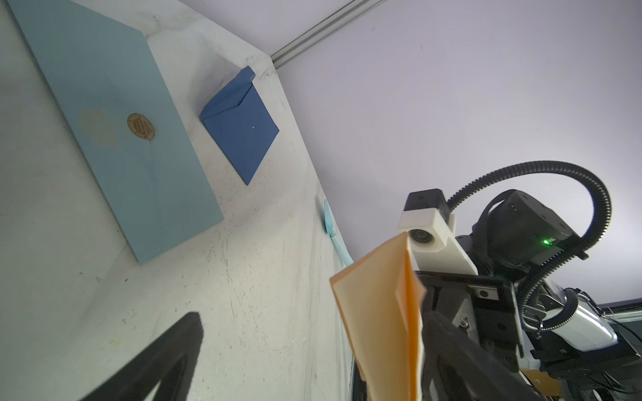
The dark blue paper at pixel x=239, y=124 closer than 0.7 m to the fingertips?

yes

